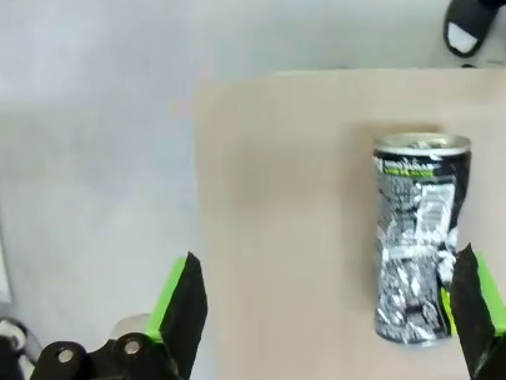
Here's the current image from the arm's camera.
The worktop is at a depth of 26.3 cm.
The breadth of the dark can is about 4.1 cm.
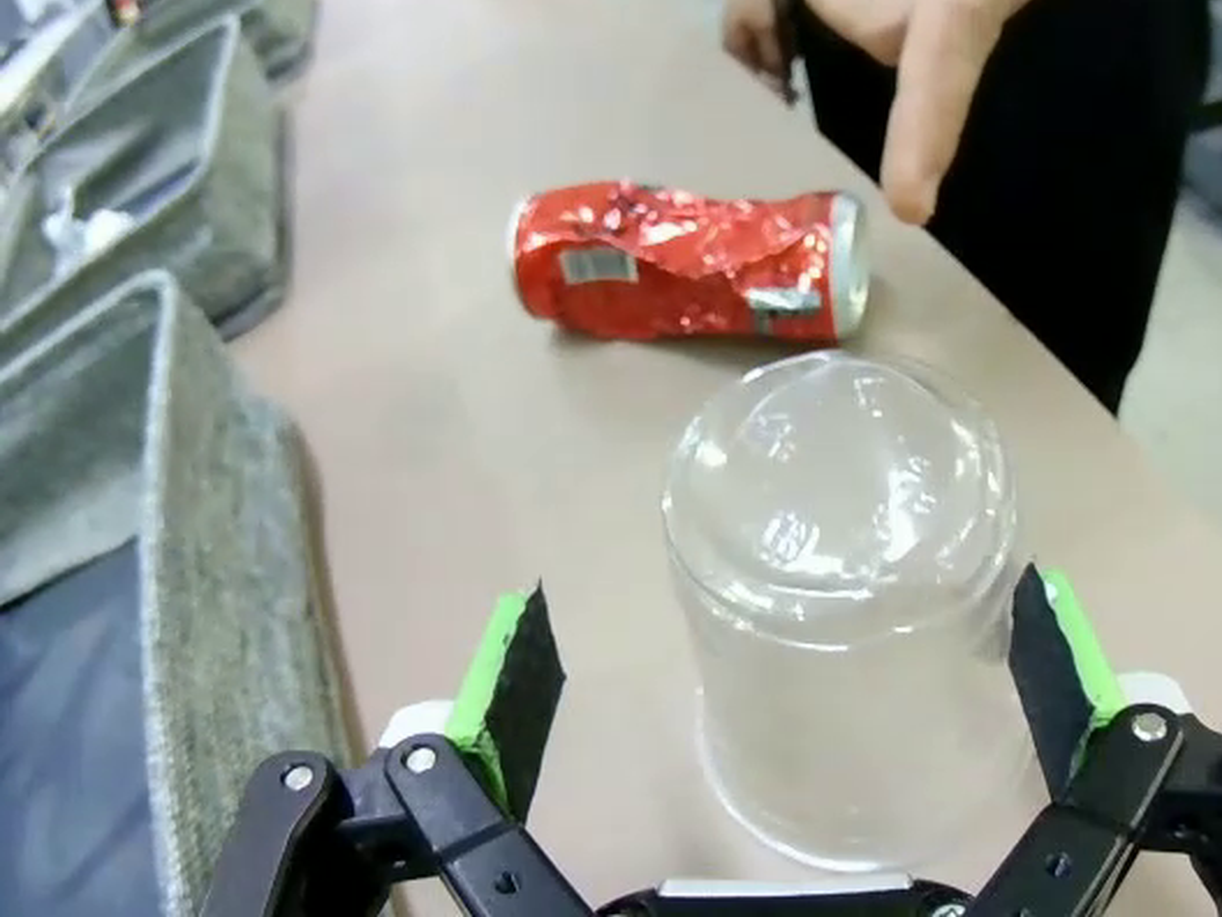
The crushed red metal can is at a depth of 28.3 cm.
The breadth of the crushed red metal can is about 5.1 cm.
